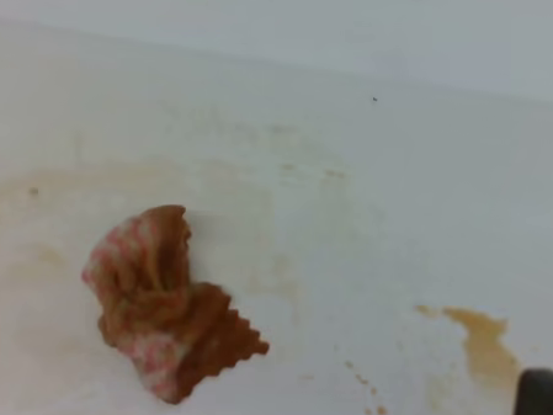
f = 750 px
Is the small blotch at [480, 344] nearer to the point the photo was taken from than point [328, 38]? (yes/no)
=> Yes
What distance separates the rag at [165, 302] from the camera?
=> 46.1cm
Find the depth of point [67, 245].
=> 51.2cm
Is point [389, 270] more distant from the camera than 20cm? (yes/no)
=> Yes
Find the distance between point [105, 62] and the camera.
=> 66.1cm
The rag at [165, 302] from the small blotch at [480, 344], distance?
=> 20.1cm
